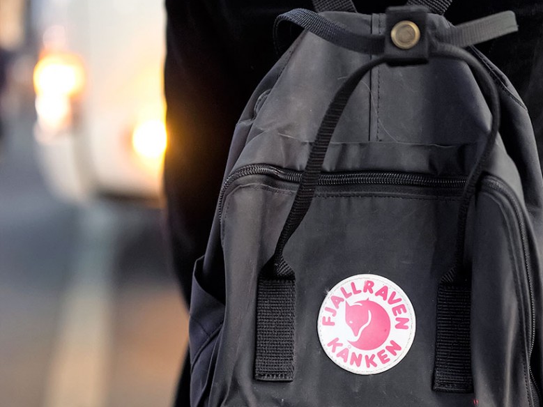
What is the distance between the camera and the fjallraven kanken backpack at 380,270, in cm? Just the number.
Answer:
103
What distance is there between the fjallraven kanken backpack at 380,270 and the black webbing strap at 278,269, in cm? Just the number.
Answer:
7
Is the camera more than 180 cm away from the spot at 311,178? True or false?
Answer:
False.
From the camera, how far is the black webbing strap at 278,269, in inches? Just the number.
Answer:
40
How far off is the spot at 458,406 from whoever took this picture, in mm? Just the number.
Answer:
1017
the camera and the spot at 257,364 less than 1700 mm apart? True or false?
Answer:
True.
